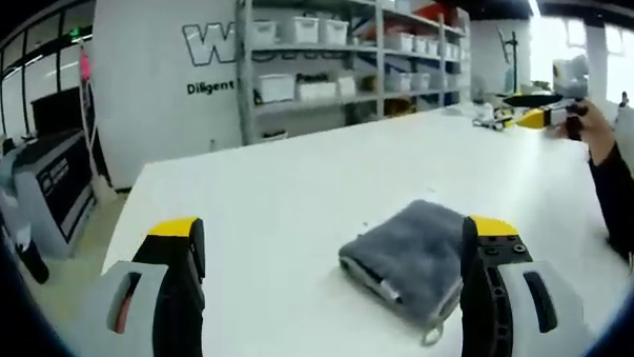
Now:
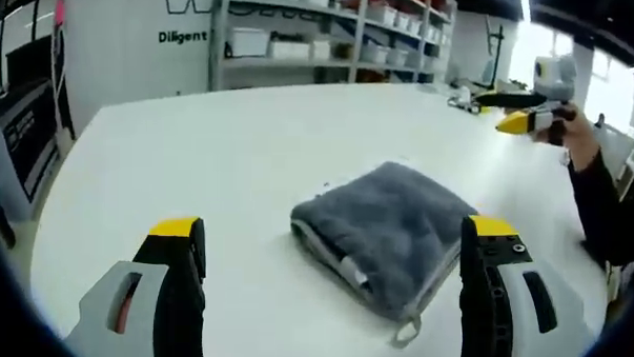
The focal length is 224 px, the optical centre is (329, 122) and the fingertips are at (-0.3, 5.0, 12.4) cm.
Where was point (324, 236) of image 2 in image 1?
[365, 266]
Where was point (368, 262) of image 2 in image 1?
[400, 282]
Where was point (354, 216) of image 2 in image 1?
[389, 248]
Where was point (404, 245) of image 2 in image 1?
[428, 267]
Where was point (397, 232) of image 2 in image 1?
[423, 257]
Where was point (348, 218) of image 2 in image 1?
[384, 250]
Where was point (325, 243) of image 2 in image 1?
[367, 272]
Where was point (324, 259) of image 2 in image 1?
[367, 283]
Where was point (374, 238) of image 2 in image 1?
[405, 264]
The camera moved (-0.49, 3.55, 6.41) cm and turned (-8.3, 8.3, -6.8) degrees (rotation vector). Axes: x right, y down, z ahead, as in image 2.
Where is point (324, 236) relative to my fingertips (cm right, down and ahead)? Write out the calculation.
Same point in image 1: (365, 266)
Lens distortion: too large to triangulate
Depth ~ 18.8 cm
Right of the camera ~ -0.5 cm
Down from the camera ~ 10.5 cm
From the fingertips = (right, down, depth) - fingertips = (-0.5, 10.5, 18.8) - (-0.3, 5.0, 12.4) = (-0.2, 5.5, 6.4) cm
Between the fingers? no
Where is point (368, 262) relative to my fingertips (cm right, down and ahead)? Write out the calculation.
Same point in image 1: (400, 282)
Lens distortion: too large to triangulate
Depth ~ 16.2 cm
Right of the camera ~ 3.3 cm
Down from the camera ~ 11.9 cm
From the fingertips = (right, down, depth) - fingertips = (3.3, 11.9, 16.2) - (-0.3, 5.0, 12.4) = (3.6, 6.9, 3.8) cm
Between the fingers? no
